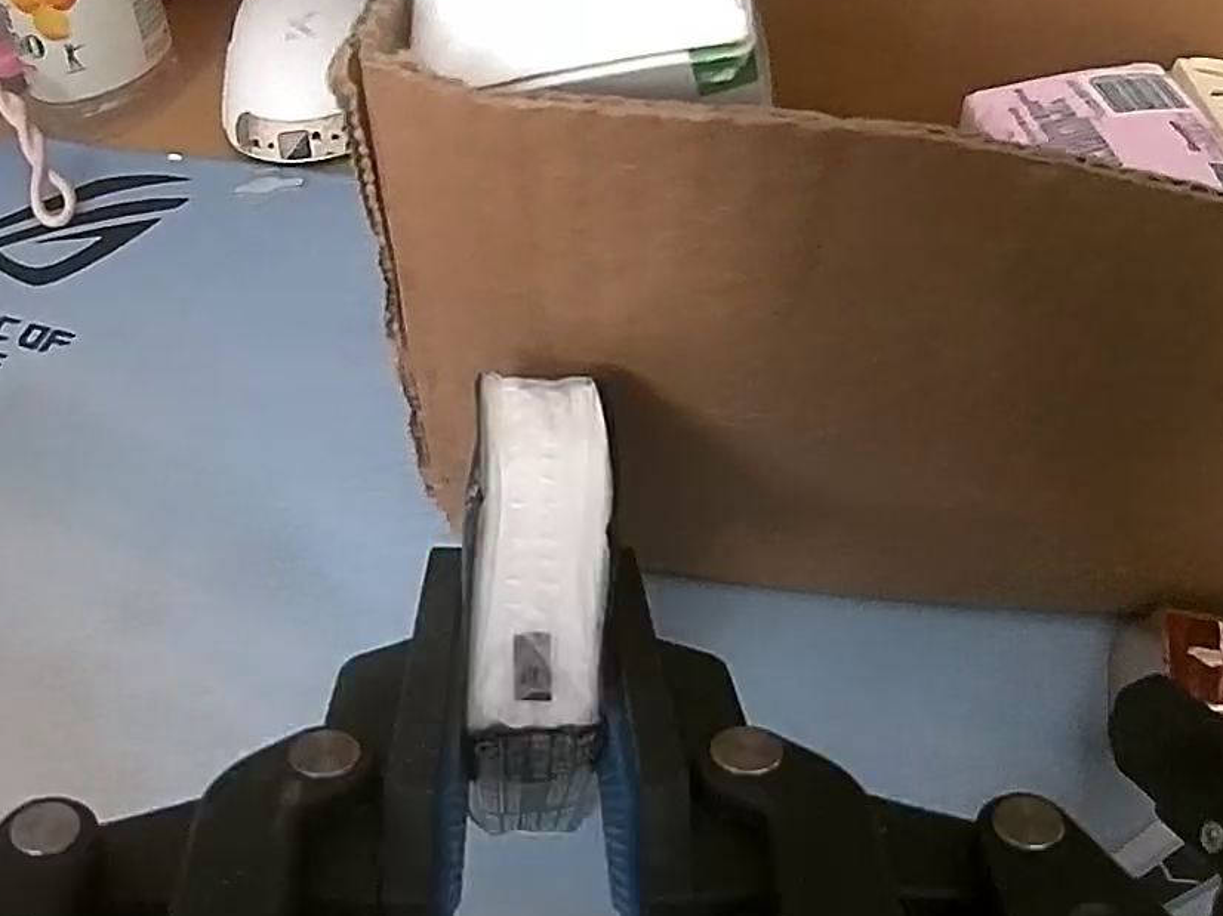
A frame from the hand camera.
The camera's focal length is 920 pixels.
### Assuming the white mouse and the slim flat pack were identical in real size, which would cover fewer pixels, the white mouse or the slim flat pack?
The white mouse

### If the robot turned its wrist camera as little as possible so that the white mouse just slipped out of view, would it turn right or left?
Right

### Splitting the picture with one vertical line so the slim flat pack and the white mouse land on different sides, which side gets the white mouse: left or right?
Left

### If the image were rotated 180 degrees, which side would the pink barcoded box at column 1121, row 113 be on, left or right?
Left

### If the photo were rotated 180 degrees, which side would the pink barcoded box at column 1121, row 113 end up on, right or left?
Left

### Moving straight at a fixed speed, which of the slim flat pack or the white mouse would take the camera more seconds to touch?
The white mouse

